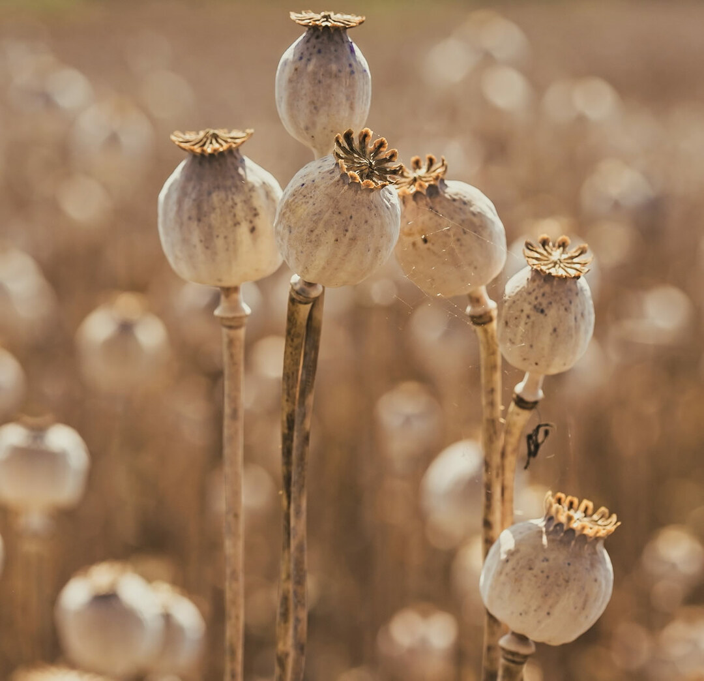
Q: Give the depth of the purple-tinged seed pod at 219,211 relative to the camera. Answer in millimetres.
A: Somewhere near 437 millimetres.
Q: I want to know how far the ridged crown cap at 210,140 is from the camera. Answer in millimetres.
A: About 448 millimetres from the camera.
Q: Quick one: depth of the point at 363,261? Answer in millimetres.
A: Maybe 396 millimetres.
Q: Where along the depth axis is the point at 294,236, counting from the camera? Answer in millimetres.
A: About 398 millimetres from the camera.
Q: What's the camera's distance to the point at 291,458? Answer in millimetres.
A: I'd estimate 428 millimetres.
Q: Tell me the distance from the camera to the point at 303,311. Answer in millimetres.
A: I'd estimate 412 millimetres.
